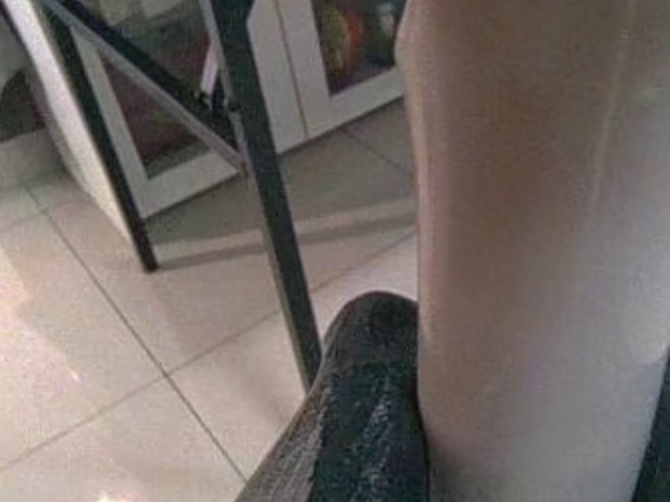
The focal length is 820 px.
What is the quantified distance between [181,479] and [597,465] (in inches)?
37.38

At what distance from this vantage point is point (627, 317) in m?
0.056

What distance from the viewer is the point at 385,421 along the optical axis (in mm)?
66

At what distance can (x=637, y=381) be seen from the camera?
2.38 inches

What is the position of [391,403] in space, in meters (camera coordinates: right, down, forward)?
(0.005, 0.013, 0.068)

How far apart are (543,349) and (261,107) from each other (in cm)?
60.3

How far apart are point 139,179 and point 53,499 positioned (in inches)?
19.92

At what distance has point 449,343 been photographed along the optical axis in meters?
0.062

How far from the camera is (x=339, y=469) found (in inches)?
2.41

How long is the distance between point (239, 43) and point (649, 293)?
0.557m

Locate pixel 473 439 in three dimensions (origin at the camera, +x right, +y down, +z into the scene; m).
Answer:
(0.011, 0.015, 0.064)

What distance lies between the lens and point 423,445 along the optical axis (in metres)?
0.068

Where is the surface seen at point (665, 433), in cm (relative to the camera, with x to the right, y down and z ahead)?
(2.8, 1.5, 6.6)

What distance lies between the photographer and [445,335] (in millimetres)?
62

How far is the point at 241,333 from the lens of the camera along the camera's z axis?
113.6cm

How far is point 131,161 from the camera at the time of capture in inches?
50.40
